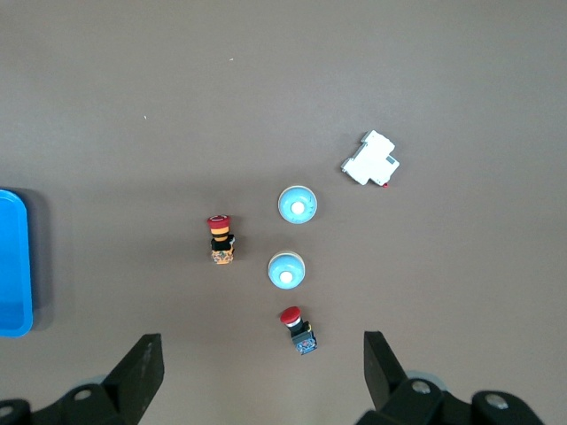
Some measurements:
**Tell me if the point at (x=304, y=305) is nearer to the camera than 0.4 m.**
Nope

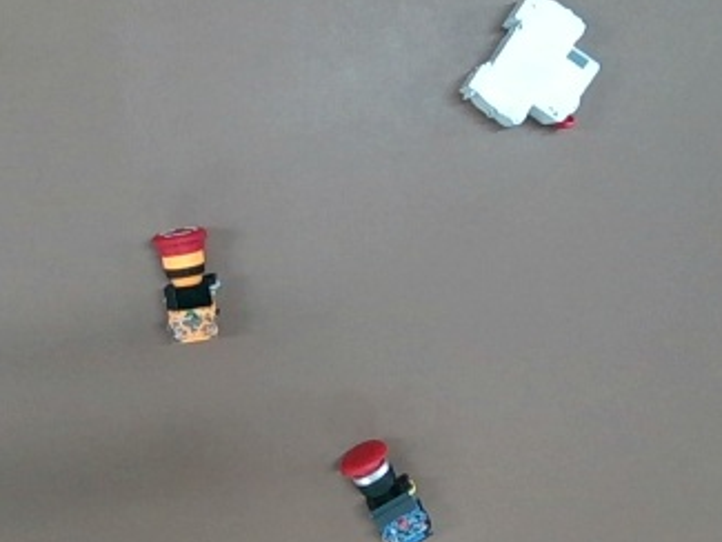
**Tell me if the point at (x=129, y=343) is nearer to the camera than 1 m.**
Yep

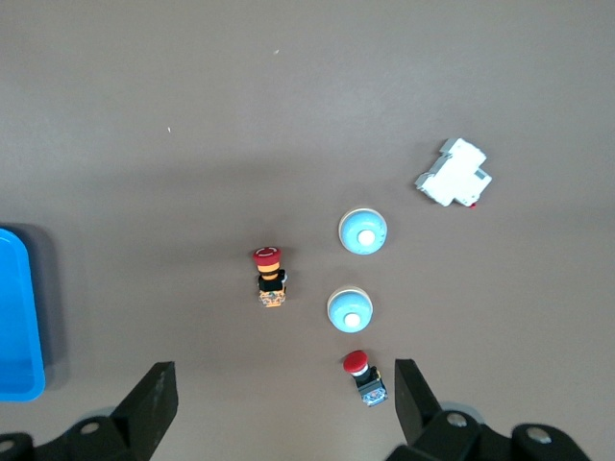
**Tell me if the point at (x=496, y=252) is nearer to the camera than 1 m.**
Yep

